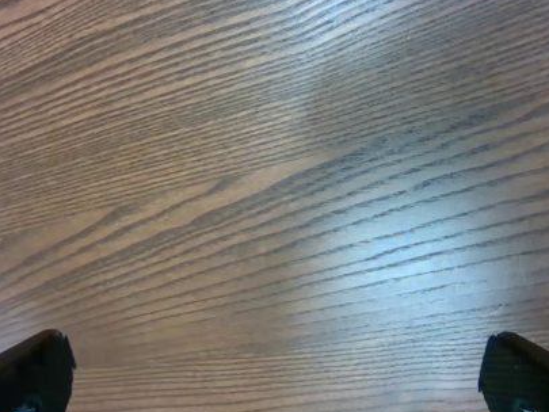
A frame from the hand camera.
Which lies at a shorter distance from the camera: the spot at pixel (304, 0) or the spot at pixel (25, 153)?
the spot at pixel (304, 0)
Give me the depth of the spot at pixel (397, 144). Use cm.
20.2cm
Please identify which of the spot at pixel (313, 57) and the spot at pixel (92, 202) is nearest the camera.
the spot at pixel (313, 57)
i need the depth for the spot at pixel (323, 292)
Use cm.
25.0cm
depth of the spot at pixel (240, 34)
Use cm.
20.0cm
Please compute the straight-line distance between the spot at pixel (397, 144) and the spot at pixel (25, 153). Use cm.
21.8cm
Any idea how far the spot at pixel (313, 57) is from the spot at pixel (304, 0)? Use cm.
2.4cm
